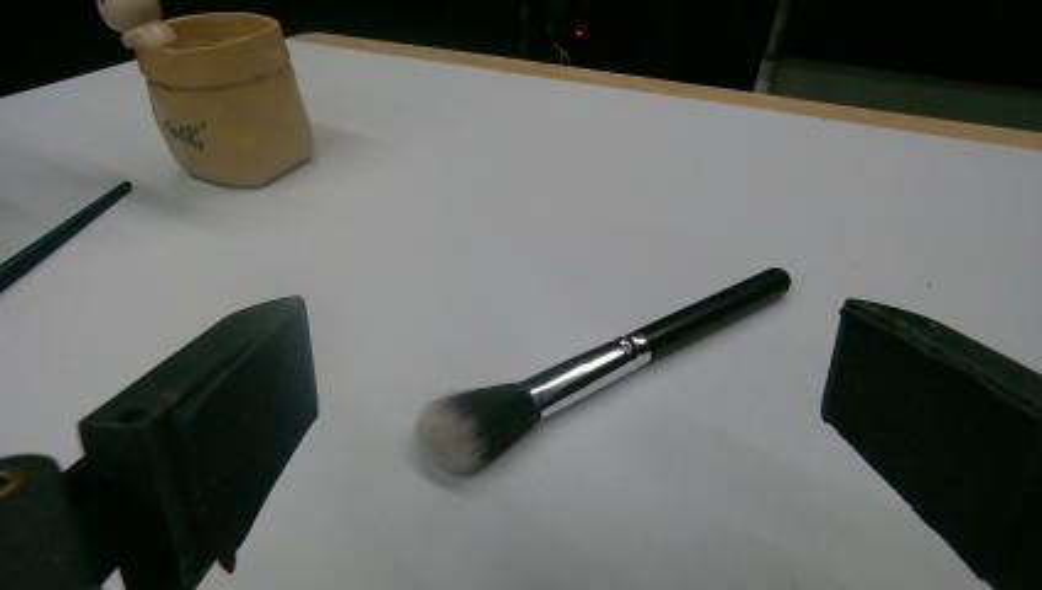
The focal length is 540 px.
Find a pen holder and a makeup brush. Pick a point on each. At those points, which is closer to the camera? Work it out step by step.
Pen holder: pixel (229, 114), depth ≈ 27.7 cm
Makeup brush: pixel (473, 424), depth ≈ 15.2 cm
Compare the depths: 15.2 < 27.7
Closer: makeup brush
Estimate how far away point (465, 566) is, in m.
0.137
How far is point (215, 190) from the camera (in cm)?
30.5
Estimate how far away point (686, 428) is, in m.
0.167
